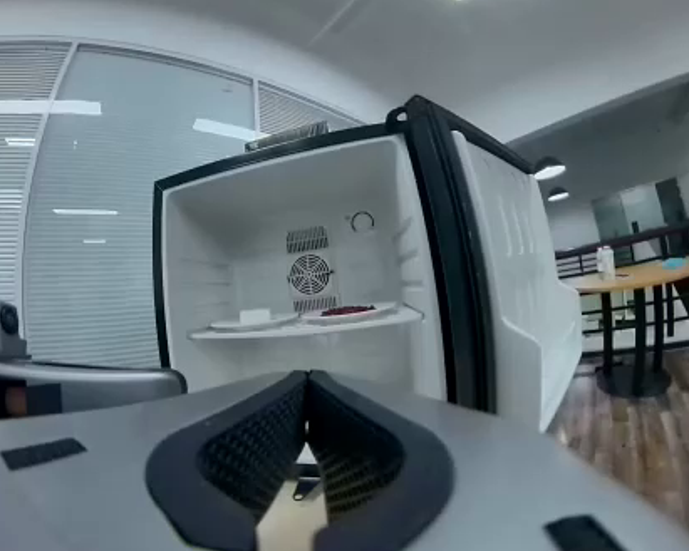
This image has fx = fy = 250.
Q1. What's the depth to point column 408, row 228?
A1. about 34.4 cm

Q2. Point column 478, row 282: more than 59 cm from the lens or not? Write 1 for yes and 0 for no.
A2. 0

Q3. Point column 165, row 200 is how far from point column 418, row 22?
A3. about 285.7 cm

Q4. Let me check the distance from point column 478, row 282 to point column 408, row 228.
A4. about 12.6 cm

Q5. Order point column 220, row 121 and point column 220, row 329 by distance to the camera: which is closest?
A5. point column 220, row 329

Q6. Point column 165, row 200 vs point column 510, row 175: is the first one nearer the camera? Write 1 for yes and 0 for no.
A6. 1

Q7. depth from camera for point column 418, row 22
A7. about 172.6 cm

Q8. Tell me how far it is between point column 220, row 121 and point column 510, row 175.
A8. about 142.0 cm

